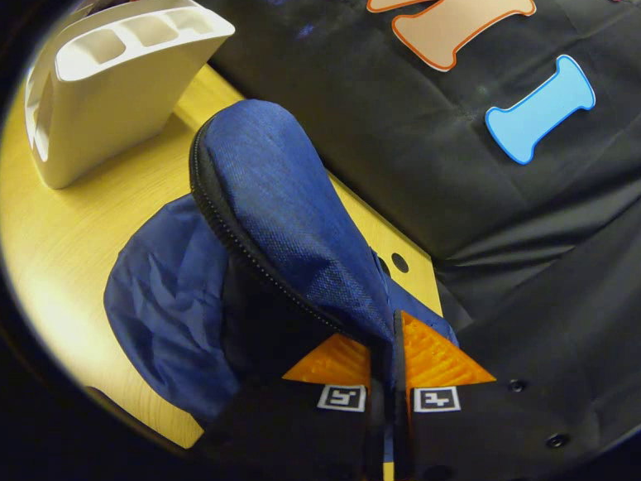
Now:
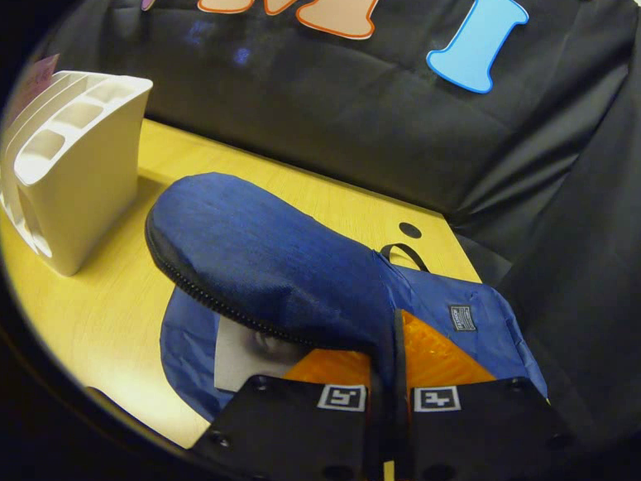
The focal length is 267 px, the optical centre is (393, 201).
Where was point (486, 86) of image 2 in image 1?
[526, 158]
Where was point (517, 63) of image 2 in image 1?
[562, 145]
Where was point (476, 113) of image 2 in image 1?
[505, 179]
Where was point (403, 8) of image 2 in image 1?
[490, 55]
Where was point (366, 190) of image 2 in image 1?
[372, 210]
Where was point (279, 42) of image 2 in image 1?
[363, 40]
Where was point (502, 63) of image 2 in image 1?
[549, 141]
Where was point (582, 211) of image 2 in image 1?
[556, 296]
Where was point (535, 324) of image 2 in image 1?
hidden
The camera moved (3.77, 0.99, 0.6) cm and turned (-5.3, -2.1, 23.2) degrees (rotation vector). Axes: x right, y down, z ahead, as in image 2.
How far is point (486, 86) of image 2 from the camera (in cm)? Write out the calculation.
Match in image 1: (526, 158)
Lens distortion: too large to triangulate
Depth ≈ 51.5 cm
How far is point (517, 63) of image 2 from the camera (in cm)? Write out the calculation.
Match in image 1: (562, 145)
Lens distortion: too large to triangulate
Depth ≈ 48.9 cm
